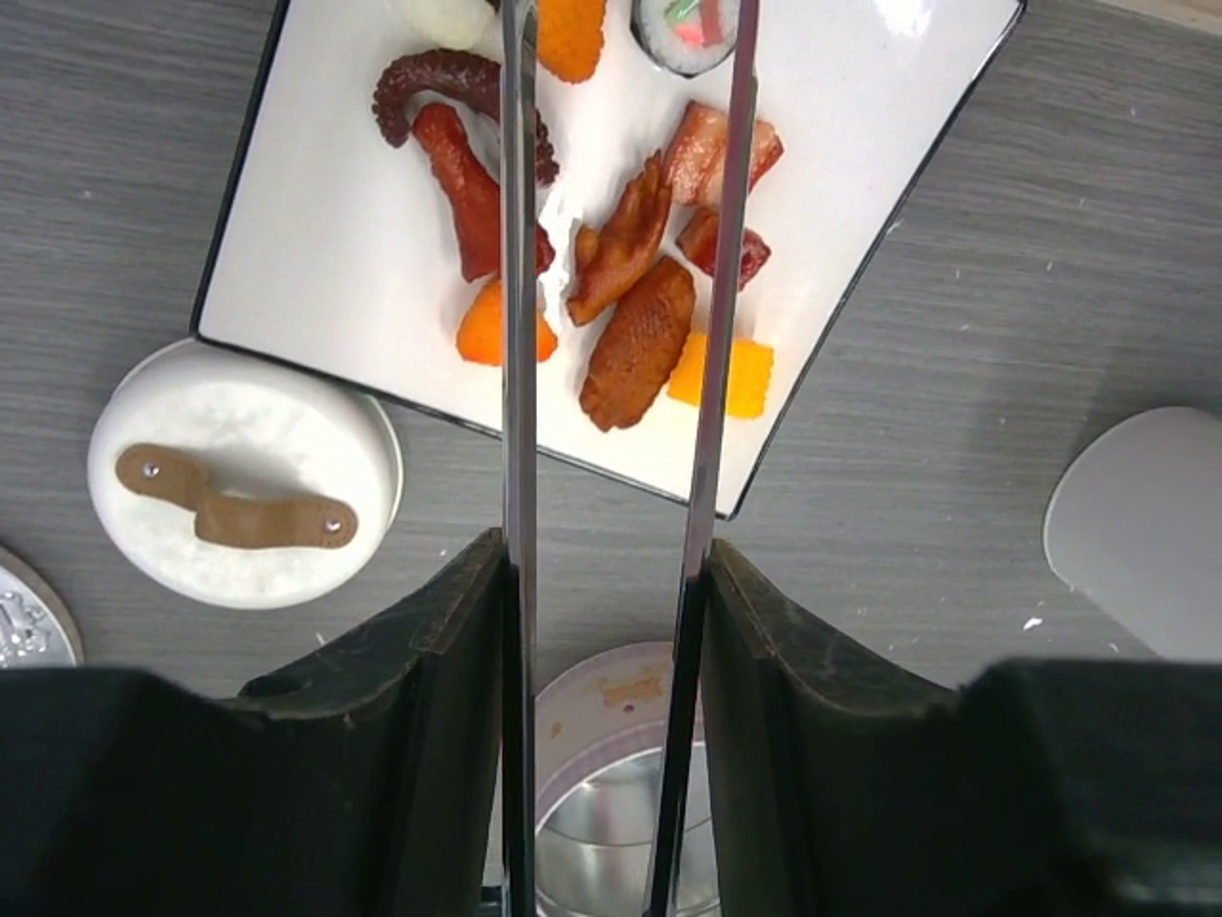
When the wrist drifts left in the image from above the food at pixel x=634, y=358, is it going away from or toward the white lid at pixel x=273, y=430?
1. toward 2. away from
1
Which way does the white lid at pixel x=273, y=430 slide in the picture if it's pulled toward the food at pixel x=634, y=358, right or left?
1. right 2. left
1
